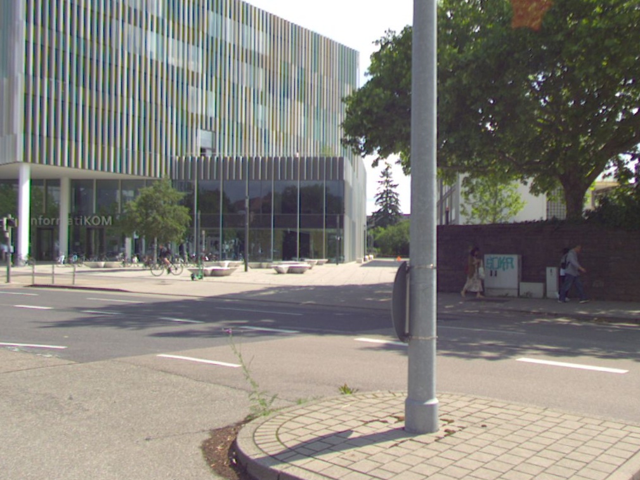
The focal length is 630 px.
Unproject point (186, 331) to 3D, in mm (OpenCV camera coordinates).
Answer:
(-2416, 1620, 11652)

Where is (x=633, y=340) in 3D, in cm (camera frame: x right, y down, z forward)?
(545, 170, 1072)

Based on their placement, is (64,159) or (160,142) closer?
(64,159)

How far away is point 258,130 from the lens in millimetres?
71002

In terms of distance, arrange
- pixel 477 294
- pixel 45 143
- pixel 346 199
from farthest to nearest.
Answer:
1. pixel 346 199
2. pixel 45 143
3. pixel 477 294

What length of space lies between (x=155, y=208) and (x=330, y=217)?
2190 cm

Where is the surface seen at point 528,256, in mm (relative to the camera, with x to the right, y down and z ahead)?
(6776, 510, 20136)

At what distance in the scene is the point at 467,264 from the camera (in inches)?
794

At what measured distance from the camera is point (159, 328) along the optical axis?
12106 mm

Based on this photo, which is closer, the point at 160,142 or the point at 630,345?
the point at 630,345

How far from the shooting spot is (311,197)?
60749mm

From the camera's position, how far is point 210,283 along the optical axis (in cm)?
2908

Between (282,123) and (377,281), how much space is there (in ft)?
160

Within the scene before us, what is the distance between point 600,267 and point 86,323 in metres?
14.4

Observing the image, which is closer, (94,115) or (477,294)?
(477,294)

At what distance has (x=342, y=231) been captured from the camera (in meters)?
60.4

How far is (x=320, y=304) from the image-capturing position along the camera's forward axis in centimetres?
1966

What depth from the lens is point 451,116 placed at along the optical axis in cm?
1536

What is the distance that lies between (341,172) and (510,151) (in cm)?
3550

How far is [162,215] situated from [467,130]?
29.4m

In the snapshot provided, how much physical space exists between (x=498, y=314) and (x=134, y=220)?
29.8 meters

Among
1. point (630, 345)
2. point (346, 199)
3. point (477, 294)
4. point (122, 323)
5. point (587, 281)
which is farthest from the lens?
point (346, 199)

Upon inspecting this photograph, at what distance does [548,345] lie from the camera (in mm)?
9937
